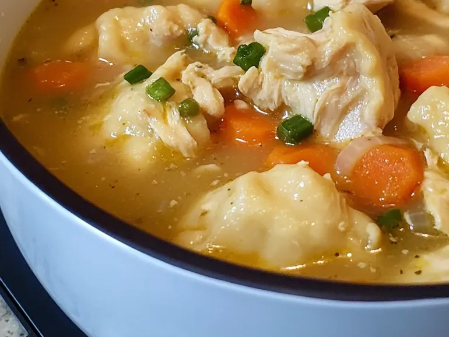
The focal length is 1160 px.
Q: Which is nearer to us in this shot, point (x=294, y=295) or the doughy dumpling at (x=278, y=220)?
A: point (x=294, y=295)
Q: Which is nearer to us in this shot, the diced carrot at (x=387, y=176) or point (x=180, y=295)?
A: point (x=180, y=295)
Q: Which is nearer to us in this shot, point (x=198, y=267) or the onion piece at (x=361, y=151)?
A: point (x=198, y=267)
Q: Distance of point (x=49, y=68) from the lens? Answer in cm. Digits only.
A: 40.2
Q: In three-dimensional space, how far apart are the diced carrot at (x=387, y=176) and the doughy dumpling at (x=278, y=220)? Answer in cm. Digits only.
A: 4.2
